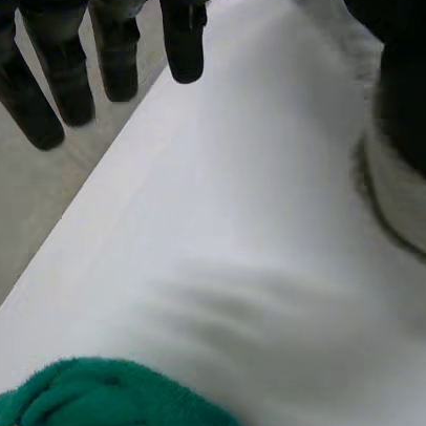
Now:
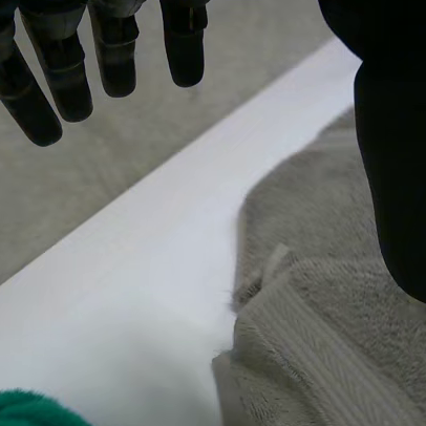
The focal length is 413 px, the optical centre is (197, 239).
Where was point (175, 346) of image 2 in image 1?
[192, 280]
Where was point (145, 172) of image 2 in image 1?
[113, 137]
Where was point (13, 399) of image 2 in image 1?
[60, 367]
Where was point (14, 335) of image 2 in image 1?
[42, 322]
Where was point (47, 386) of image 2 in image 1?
[88, 354]
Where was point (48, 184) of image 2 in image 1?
[24, 175]
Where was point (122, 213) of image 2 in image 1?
[103, 182]
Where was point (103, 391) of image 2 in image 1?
[140, 341]
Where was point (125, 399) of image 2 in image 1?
[162, 339]
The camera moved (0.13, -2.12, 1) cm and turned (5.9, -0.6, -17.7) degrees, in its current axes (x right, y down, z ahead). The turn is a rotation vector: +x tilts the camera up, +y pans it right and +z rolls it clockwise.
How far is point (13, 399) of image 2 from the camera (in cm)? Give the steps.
Match in image 1: (60, 367)
Lens distortion: small
Without the rotation = (60, 367) rotated by (-5.9, 0.6, 17.7) degrees = (20, 365)
Disparity in y = 365 − 399 = -34 px
Pixels from centre = 365 − 239 = 126 px
Depth = (focal length × move down − pixels from centre × move ahead) / disparity = (413 × (-2.12) − 126 × 1) / (-34) = (-875.56 − 126) / (-34) = -1001.56 / (-34) = 29.5 cm
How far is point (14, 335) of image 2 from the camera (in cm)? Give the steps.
Match in image 1: (42, 322)
Lens distortion: small
Without the rotation = (42, 322) rotated by (-5.9, 0.6, 17.7) degrees = (19, 314)
Disparity in y = 314 − 335 = -21 px
Pixels from centre = 314 − 239 = 75 px
Depth = (focal length × move down − pixels from centre × move ahead) / disparity = (413 × (-2.12) − 75 × 1) / (-21) = (-875.56 − 75) / (-21) = -950.56 / (-21) = 45.3 cm
